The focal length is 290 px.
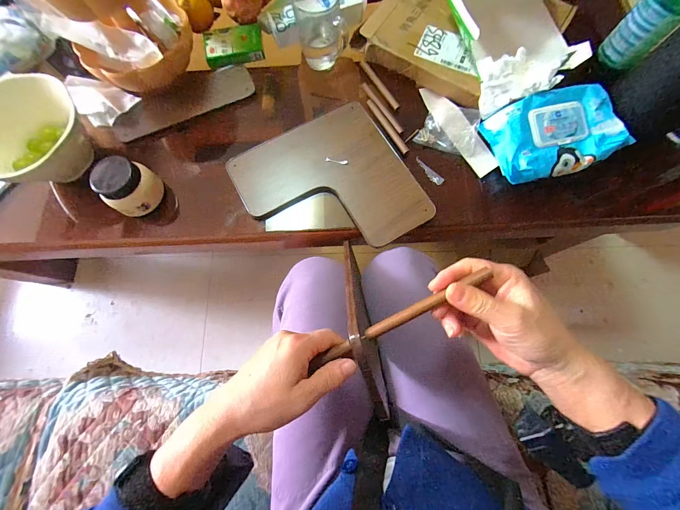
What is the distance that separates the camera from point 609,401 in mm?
222

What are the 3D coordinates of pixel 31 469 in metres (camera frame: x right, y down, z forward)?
(-0.498, 0.346, 0.462)

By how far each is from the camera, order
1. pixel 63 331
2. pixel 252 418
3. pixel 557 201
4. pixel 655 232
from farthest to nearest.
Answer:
pixel 655 232 → pixel 63 331 → pixel 557 201 → pixel 252 418

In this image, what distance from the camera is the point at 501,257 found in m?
0.708

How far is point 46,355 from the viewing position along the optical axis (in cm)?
91.0

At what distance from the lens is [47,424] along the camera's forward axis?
477 millimetres

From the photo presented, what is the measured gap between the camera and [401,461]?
313 millimetres

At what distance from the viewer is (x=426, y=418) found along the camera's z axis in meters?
0.375

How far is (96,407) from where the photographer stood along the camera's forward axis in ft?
1.564

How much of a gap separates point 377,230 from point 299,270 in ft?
0.452

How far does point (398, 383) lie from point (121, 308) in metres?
0.921

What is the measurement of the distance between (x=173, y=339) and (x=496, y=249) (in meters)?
0.943

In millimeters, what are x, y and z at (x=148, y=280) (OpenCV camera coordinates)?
(-617, 81, 922)

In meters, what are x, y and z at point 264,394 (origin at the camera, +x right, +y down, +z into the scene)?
(-0.061, 0.113, 0.231)

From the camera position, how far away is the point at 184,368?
2.765 ft

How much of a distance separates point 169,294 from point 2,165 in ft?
1.681

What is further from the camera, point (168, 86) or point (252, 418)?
point (168, 86)

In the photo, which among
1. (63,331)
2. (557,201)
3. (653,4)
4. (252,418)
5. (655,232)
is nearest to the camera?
(252,418)

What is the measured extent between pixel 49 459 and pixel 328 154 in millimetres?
668

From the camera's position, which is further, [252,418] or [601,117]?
[601,117]

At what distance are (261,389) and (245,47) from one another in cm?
59.9

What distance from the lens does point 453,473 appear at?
0.307 m

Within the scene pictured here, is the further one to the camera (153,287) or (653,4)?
(153,287)
